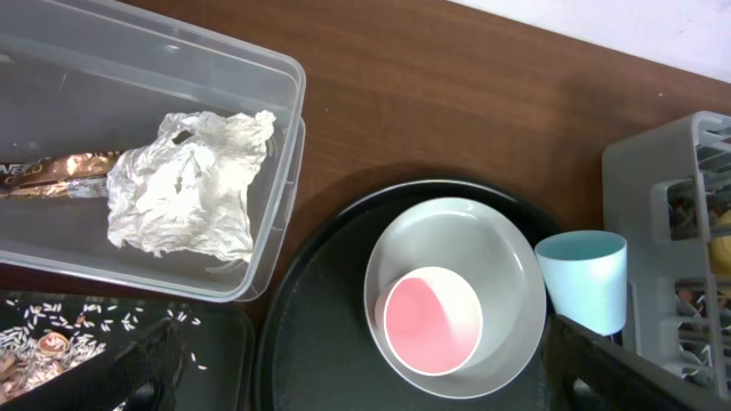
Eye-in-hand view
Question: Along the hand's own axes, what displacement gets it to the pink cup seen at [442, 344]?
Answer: 6.0 cm right, 15.1 cm down and 14.1 cm forward

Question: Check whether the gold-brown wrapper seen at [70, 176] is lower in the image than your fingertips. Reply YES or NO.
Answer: NO

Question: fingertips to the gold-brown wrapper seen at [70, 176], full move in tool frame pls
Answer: 23.9 cm left, 3.6 cm down and 20.5 cm forward

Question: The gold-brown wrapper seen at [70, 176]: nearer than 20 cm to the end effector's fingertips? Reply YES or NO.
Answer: NO

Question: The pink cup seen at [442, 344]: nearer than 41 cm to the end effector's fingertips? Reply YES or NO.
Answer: YES

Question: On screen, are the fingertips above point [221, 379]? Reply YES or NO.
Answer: YES

